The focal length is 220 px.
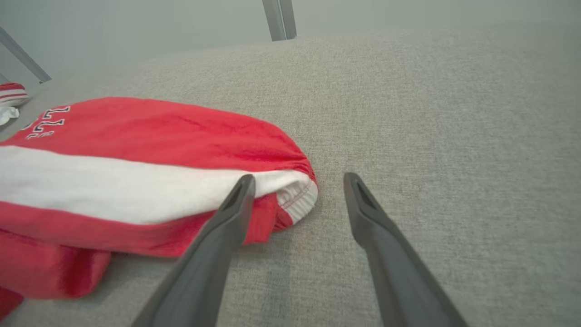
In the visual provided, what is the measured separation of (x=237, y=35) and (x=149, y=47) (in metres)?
0.308

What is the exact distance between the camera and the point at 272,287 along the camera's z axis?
0.388 ft

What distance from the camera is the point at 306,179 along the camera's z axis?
0.117 metres

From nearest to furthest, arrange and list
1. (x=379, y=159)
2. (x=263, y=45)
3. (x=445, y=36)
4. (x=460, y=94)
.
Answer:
(x=379, y=159) → (x=460, y=94) → (x=445, y=36) → (x=263, y=45)

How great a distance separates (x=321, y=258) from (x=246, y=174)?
61mm

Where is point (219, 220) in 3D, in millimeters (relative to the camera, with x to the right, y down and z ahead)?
(-25, 20, 78)

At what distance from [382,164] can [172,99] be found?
9.11 inches

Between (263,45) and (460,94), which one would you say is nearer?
(460,94)

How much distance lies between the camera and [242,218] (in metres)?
0.085

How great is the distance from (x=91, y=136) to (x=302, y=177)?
137 mm

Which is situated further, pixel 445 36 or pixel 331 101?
pixel 445 36

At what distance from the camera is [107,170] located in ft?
0.359

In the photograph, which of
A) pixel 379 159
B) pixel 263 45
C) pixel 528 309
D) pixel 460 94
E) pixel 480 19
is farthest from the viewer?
pixel 480 19

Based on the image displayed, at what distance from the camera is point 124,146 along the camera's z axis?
0.405 ft

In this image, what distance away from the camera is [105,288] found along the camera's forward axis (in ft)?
0.444

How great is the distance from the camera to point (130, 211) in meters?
0.098

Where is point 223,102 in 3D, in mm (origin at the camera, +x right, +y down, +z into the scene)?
(-69, -62, 228)

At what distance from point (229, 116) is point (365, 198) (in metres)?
0.089

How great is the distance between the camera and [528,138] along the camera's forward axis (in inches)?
5.61

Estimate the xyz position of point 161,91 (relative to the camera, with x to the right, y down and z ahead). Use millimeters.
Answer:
(-157, -87, 269)

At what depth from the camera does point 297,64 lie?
0.842ft

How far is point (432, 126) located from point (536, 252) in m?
0.093

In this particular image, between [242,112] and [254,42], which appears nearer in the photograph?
[242,112]
